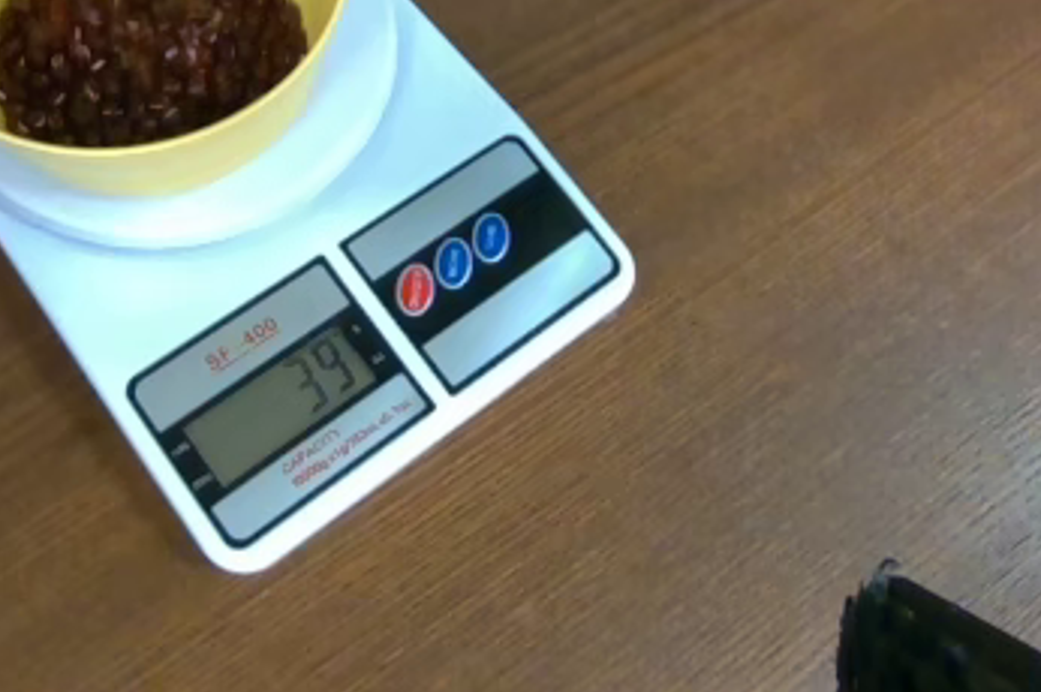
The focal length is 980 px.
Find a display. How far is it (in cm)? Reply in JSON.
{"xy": [320, 377], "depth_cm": 27.8}
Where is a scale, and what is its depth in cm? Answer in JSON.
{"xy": [299, 308], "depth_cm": 28.3}
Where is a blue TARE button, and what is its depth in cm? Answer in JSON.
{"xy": [494, 230], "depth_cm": 29.9}
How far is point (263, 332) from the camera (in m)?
0.280
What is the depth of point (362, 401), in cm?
27.8
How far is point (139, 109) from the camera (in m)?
0.275
